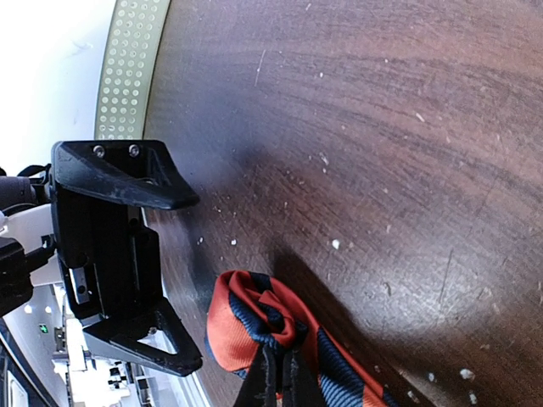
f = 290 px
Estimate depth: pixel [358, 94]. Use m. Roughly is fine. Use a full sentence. Pixel [358, 94] sits 0.08 m from the camera.
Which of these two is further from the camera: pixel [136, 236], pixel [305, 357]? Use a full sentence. Of pixel [136, 236] and pixel [305, 357], the one farther from the camera is pixel [136, 236].
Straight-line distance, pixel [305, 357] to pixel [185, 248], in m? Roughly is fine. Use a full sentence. In the real scene, pixel [305, 357] and pixel [185, 248] are separated by 0.16 m, point to point.
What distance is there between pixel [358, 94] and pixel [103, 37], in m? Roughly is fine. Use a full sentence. The 3D distance between pixel [358, 94] and pixel [103, 37] comes to 0.63 m.
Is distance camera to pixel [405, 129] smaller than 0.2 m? yes
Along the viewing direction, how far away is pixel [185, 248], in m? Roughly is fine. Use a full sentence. In this image, the depth of pixel [185, 248] is roughly 0.22 m.
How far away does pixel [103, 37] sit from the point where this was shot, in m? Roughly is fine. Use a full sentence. In camera coordinates, pixel [103, 37] has a depth of 0.46 m.
